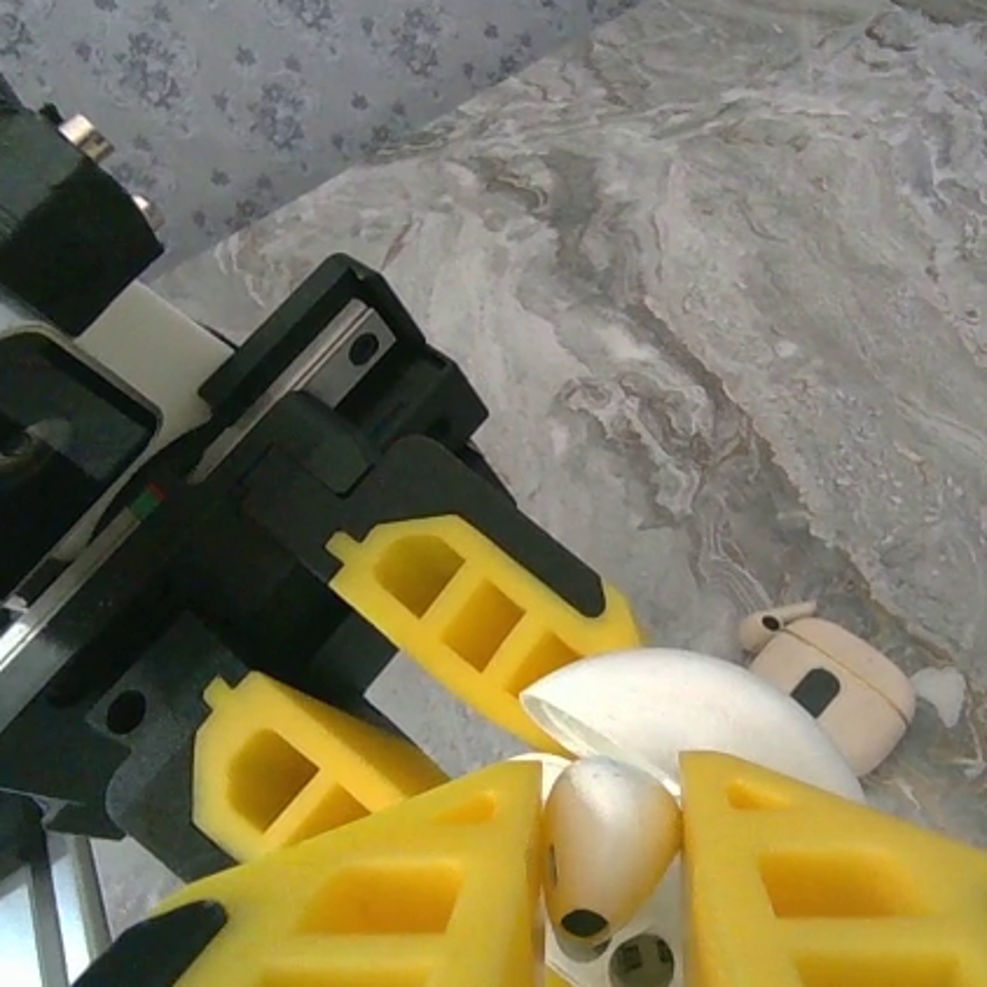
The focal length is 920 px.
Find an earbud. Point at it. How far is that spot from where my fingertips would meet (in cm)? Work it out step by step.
Where the fingertips would meet: at (612, 802), depth ~ 9.3 cm
Earbud: at (611, 824), depth ~ 8.3 cm
Forward = object depth - fingertip depth = 8.3 - 9.3 = -1.0 cm
Right of the fingertips ~ 0.0 cm
Down from the fingertips ~ -0.2 cm
Distance = sqrt(forward**2 + right**2 + down**2) = sqrt((-1.0)**2 + 0.0**2 + (-0.2)**2) = 1.0 cm
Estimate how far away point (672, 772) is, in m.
0.096
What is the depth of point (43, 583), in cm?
13.6
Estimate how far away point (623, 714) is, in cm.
9.9
